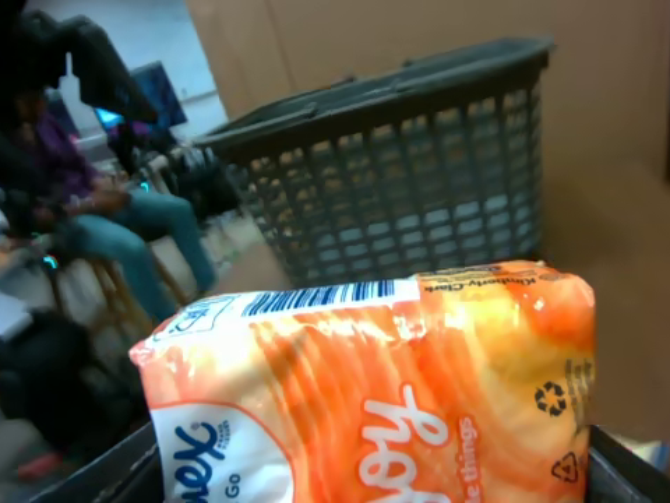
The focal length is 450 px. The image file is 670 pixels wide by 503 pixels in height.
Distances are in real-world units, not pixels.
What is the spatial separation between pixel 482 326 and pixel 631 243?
0.618 metres

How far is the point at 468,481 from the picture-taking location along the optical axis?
0.066 m

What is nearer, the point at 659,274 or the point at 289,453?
the point at 289,453

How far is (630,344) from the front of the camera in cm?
41.7

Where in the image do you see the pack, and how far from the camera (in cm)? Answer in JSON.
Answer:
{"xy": [376, 391], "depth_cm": 6.6}

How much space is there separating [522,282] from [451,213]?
1.571ft

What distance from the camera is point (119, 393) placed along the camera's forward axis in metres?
0.538

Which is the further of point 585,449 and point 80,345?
point 80,345

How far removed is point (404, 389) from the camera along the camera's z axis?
0.215ft

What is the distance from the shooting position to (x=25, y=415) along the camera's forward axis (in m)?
0.473

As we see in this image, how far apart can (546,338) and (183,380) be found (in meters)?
0.055

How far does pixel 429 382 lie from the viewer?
65 mm

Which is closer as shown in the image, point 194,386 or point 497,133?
point 194,386

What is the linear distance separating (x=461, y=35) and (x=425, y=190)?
0.429 metres

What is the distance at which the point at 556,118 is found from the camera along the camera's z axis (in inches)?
31.88

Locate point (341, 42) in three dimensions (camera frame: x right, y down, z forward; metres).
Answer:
(0.014, -0.391, 0.845)

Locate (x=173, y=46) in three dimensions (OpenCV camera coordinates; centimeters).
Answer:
(-118.9, -152.4, 345.3)

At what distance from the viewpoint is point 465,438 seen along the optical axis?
0.065 metres
